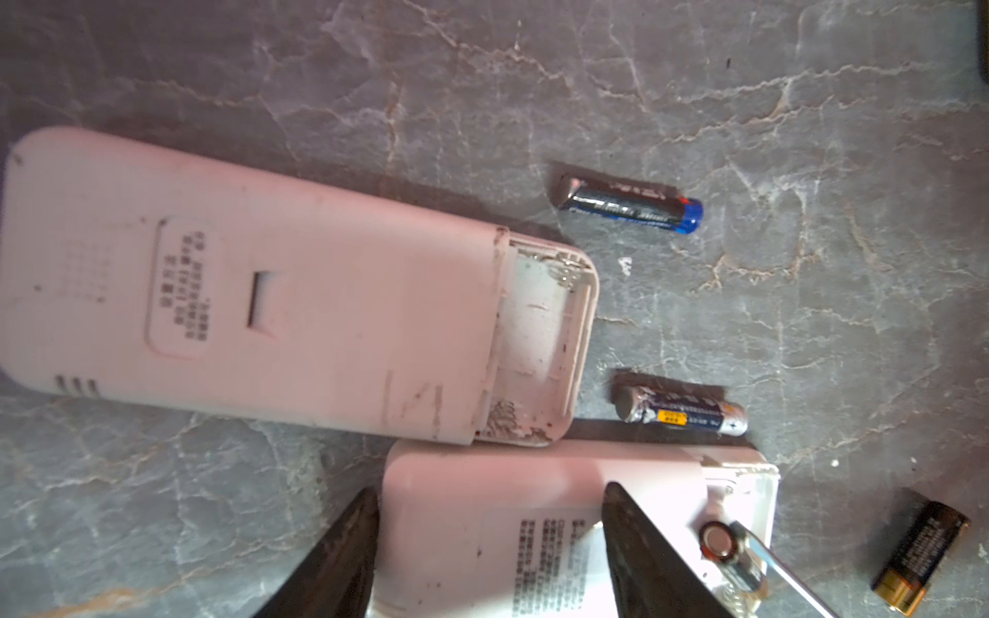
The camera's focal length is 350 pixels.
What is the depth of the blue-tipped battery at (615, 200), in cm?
10.5
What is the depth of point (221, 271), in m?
0.08
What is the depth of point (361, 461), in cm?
10.1
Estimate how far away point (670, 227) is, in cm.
10.3
